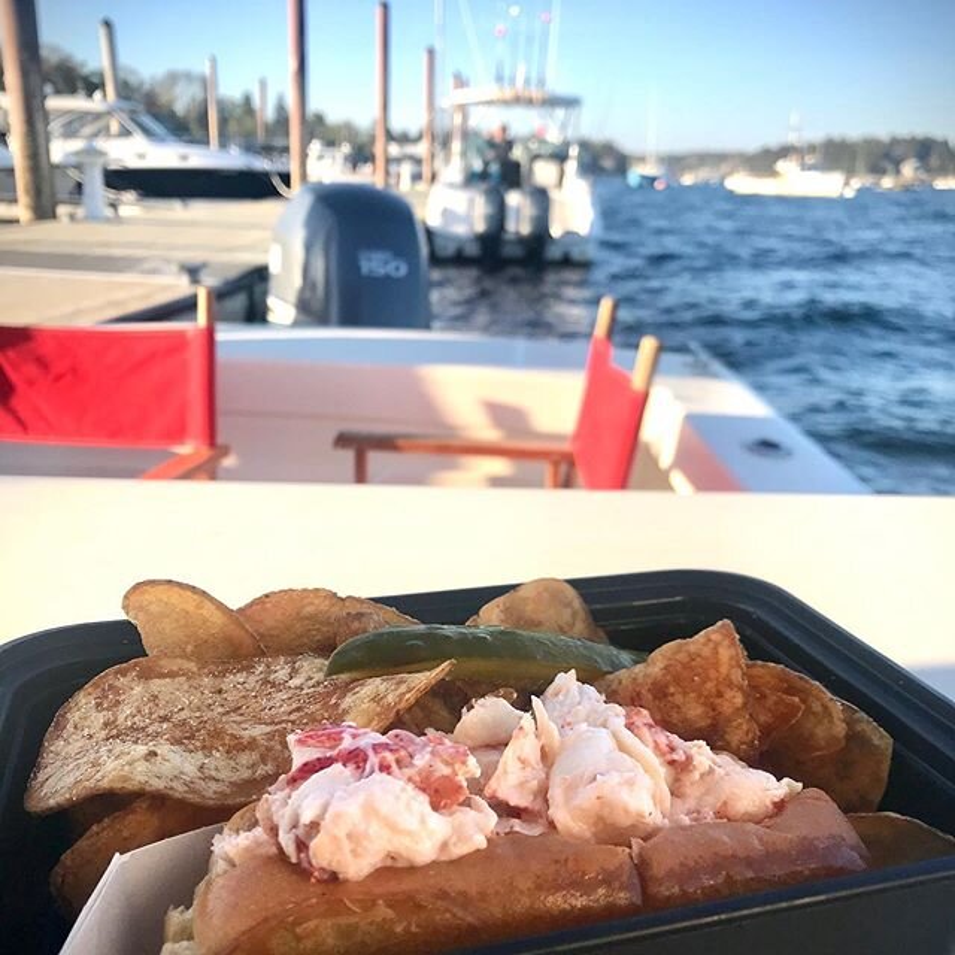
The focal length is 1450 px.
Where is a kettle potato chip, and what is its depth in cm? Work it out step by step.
Location: (314, 620)
Endpoints: (242, 621), (415, 620)
Size in the image = sqrt((415 - 242)**2 + (621 - 620)**2) = 173 px
Real size ~ 5.6 cm
Distance from the camera = focal length * real size / size in the image = 1450 * 5.6 / 173 = 46.9 cm
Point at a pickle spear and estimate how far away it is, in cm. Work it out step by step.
Location: (478, 654)
Endpoints: (334, 651), (645, 657)
Size in the image = sqrt((645 - 334)**2 + (657 - 651)**2) = 311 px
Real size ~ 9.4 cm
Distance from the camera = focal length * real size / size in the image = 1450 * 9.4 / 311 = 43.8 cm
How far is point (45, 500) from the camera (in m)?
0.69
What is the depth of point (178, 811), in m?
0.42
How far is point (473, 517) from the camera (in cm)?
68.2
